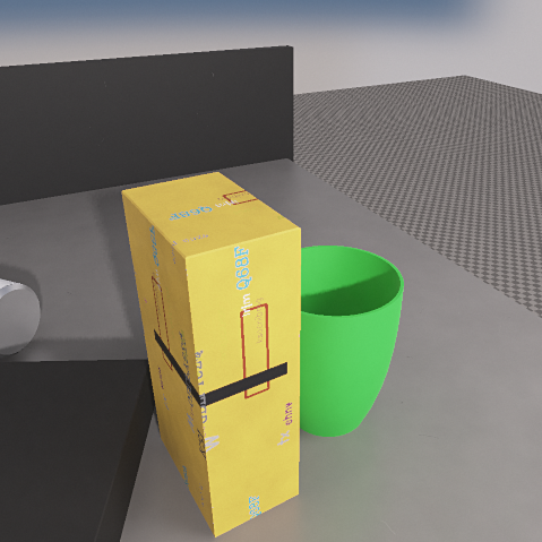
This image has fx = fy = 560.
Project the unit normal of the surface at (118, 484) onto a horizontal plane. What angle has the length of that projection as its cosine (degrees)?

2°.

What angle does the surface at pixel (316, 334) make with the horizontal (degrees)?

90°.

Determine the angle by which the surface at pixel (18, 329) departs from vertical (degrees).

0°.

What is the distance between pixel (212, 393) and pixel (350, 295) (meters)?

0.18 m.

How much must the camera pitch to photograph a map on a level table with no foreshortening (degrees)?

60°.

